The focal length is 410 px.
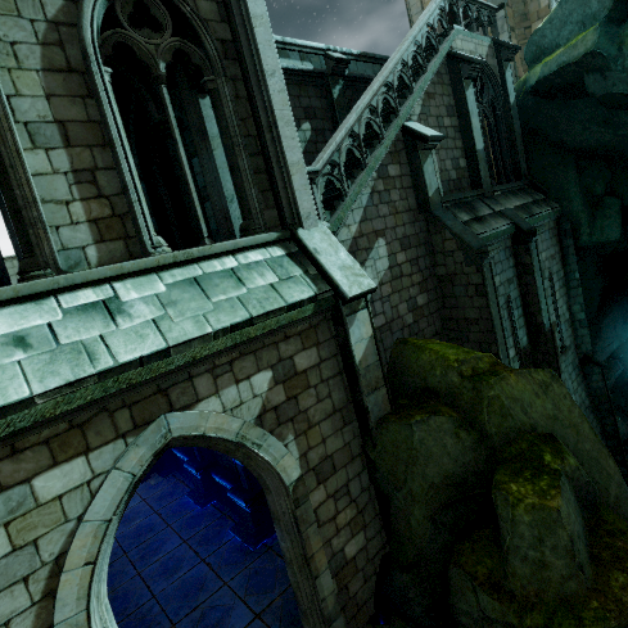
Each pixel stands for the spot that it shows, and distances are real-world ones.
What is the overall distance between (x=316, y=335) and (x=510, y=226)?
8470 millimetres

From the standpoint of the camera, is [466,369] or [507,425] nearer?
[507,425]

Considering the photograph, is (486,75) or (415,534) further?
(486,75)

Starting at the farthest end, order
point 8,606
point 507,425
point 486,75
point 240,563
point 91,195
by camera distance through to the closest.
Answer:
point 486,75, point 240,563, point 507,425, point 91,195, point 8,606

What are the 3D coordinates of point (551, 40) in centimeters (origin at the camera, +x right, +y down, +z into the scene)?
(732, -842, 1153)

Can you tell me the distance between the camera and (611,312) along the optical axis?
19.6m

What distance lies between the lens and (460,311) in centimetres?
1141

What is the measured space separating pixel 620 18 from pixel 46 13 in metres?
12.7

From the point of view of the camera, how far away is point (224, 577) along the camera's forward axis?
1026 centimetres

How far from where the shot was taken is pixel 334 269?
23.9 ft

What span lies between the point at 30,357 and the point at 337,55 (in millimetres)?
11597

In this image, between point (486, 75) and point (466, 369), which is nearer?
point (466, 369)

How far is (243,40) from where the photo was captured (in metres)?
7.13

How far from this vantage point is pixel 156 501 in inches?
573

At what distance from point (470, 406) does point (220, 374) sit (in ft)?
14.2

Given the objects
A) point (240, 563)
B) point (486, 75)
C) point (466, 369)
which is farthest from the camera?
point (486, 75)

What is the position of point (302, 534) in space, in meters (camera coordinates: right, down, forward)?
(-0.15, 3.59, 7.01)

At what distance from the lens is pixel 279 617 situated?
28.7 feet

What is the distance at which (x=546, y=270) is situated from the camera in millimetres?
14320

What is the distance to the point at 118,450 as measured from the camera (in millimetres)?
5443

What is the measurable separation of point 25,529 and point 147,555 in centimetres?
826

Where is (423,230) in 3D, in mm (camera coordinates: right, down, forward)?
(3187, -2434, 11494)

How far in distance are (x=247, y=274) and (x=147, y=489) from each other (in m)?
12.0
